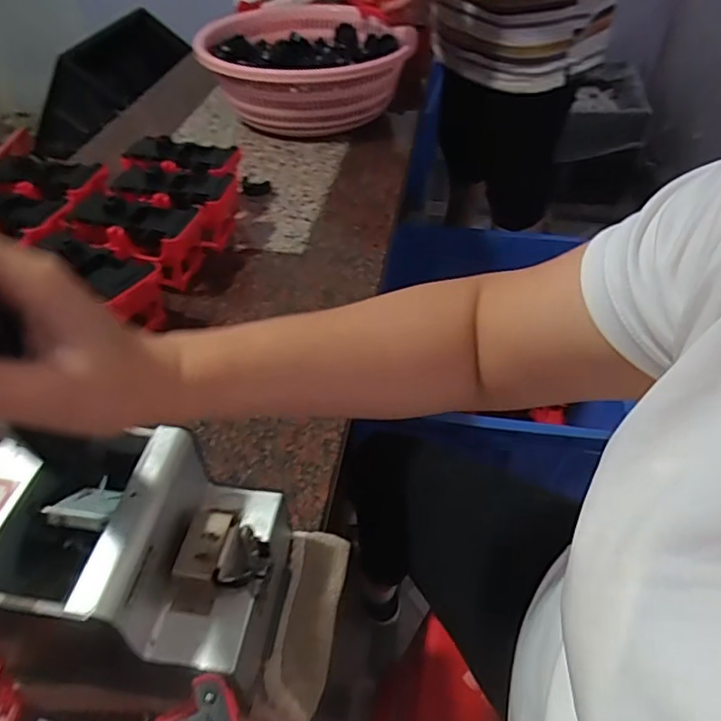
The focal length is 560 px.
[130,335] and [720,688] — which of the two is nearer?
[720,688]

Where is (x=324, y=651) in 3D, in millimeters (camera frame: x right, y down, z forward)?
(-26, 209, 400)

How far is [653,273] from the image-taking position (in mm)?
241

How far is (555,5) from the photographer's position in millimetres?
953

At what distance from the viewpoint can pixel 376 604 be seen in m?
1.068

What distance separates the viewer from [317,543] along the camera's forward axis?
1.469 ft

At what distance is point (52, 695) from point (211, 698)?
150mm

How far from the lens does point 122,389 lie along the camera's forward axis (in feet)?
0.778

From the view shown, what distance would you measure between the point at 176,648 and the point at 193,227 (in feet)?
1.561

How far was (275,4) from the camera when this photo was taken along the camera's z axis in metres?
1.157

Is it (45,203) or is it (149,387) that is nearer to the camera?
(149,387)

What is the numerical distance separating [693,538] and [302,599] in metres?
0.303

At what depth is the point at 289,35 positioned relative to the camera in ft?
3.719

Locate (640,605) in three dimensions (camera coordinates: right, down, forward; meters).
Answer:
(0.103, 0.090, 0.205)

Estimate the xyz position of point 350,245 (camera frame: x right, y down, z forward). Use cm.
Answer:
(-1.5, -16.1, 78.2)

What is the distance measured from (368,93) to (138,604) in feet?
2.916

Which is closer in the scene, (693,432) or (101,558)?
(693,432)

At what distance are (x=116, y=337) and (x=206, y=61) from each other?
34.05 inches

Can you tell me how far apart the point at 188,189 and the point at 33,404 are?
0.577 metres

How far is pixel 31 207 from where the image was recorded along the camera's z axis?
69.0 centimetres

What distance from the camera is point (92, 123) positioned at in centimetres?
148.7

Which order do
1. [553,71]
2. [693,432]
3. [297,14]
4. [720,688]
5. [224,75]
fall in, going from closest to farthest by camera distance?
[720,688]
[693,432]
[224,75]
[553,71]
[297,14]

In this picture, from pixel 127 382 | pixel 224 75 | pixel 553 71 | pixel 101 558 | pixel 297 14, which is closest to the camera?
pixel 127 382
